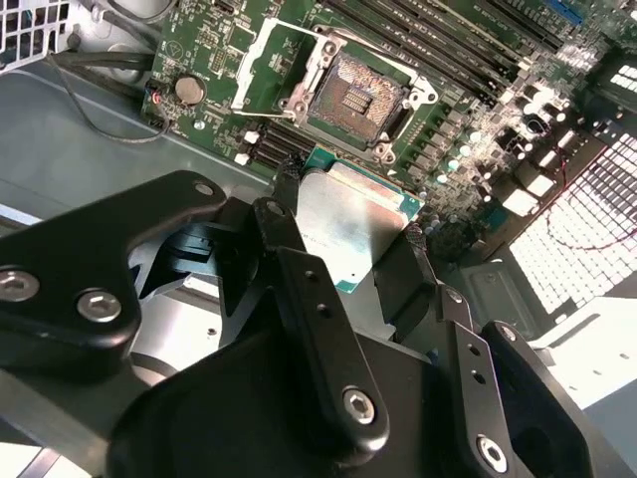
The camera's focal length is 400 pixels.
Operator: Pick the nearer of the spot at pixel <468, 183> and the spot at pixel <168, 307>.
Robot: the spot at pixel <468, 183>
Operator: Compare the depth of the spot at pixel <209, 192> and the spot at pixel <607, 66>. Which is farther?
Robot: the spot at pixel <607, 66>
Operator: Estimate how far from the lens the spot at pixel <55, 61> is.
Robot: 11 inches
